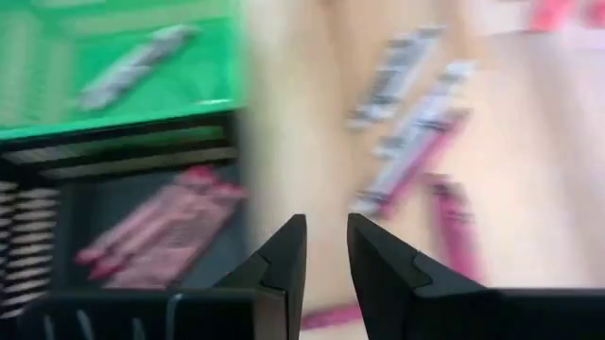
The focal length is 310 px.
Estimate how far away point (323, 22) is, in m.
0.226
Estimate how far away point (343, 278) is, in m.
0.181
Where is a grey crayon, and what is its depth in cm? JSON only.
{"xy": [133, 64], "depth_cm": 21.6}
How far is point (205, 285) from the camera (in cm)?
18.3
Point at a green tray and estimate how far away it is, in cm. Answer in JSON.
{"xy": [57, 57], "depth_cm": 21.3}
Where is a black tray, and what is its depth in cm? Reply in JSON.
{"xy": [57, 237], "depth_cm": 19.1}
